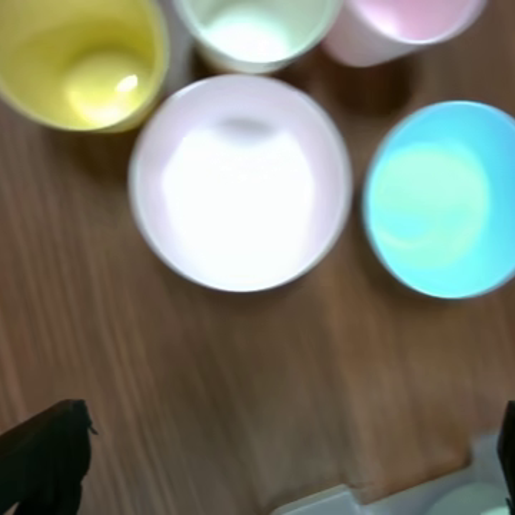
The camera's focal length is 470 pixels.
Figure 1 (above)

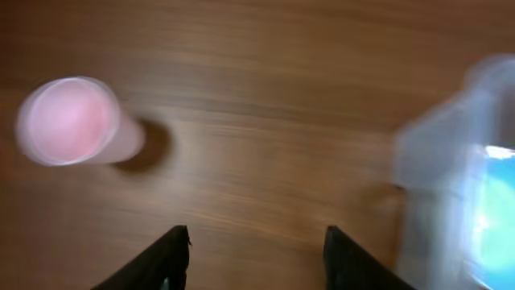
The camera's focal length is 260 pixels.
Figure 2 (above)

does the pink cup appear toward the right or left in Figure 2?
Left
